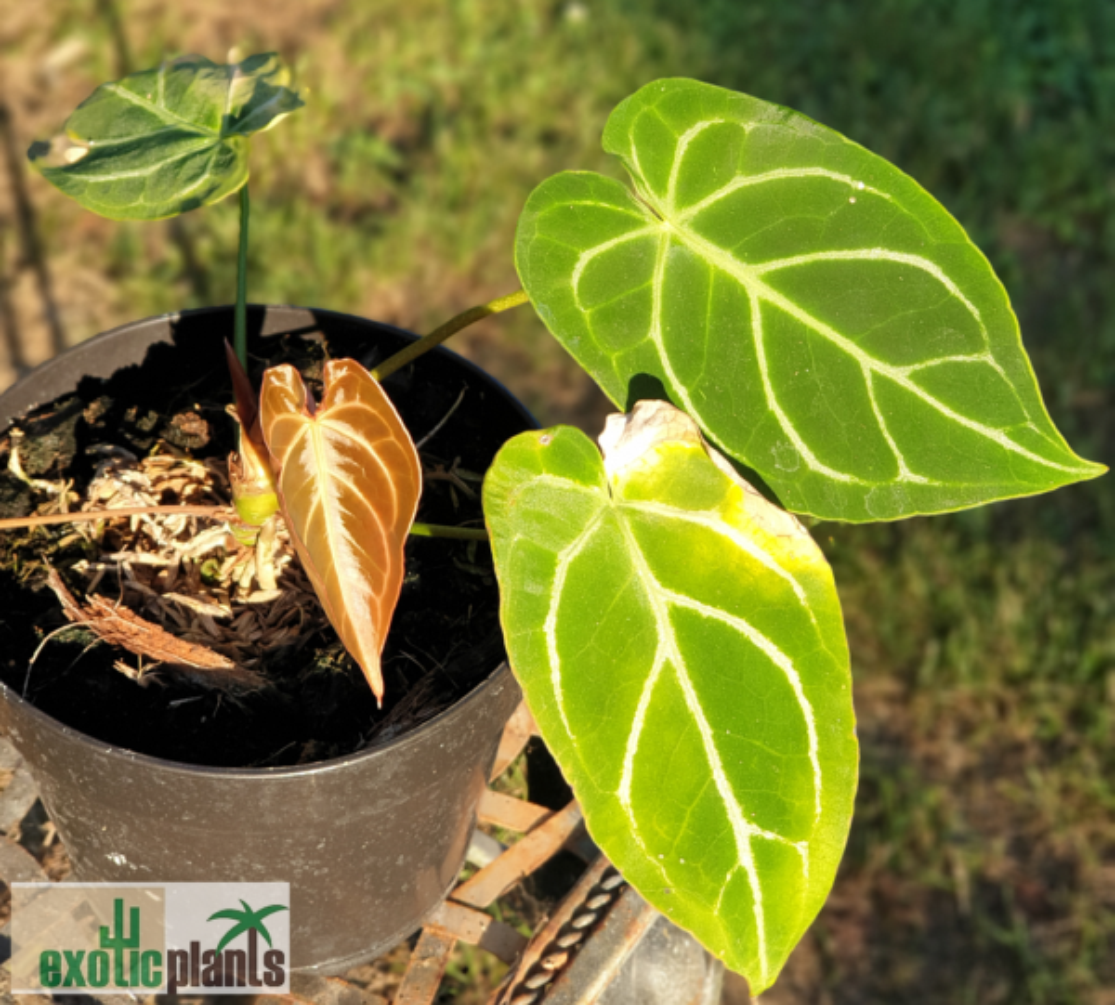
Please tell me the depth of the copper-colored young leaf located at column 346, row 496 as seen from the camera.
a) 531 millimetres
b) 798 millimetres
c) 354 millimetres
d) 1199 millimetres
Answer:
c
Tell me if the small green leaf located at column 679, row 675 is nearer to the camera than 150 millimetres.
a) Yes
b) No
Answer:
b
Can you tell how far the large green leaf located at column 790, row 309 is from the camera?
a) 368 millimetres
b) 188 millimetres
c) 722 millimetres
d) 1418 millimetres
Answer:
a
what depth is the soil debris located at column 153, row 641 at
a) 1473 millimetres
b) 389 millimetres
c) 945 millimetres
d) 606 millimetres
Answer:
b
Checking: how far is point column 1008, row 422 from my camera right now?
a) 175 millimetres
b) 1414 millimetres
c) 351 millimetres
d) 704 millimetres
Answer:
c
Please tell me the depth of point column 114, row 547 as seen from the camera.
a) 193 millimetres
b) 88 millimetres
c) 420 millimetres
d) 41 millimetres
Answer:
c
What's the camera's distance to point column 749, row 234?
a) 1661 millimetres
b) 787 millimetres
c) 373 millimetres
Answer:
c
